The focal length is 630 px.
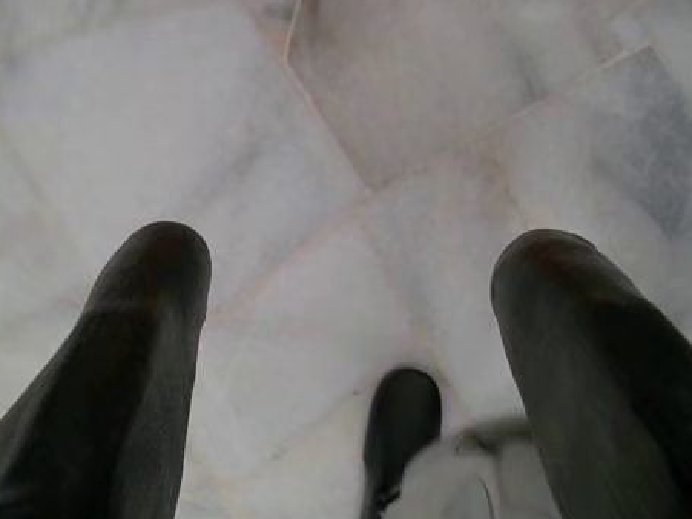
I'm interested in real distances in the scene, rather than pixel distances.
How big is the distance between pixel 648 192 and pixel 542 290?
0.639 meters

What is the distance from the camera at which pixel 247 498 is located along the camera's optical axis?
0.617 metres

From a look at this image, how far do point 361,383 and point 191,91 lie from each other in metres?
0.348

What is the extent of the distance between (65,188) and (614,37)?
599mm

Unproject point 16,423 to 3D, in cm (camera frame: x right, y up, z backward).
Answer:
(-3.3, -1.6, -6.1)

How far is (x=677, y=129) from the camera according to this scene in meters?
0.666

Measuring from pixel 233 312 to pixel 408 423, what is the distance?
0.203m

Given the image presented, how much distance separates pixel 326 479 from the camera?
0.622 meters

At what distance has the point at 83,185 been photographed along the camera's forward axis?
63.2 centimetres

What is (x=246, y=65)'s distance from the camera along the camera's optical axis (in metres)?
0.647

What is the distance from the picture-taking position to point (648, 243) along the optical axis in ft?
2.152

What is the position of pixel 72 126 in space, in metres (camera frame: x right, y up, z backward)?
(-0.288, 0.140, -0.636)

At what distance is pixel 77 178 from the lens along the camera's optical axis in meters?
0.633

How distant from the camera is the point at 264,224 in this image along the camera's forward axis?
2.087 feet

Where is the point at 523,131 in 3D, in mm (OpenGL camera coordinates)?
(184, 133, -656)

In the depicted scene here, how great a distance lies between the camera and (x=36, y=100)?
0.637 meters

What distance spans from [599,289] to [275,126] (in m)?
0.588

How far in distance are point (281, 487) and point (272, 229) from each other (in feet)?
0.839
